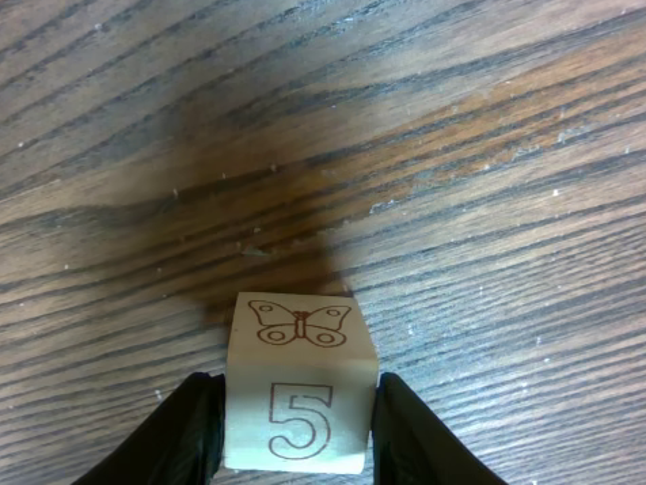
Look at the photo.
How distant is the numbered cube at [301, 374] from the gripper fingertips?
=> 1.2 cm.
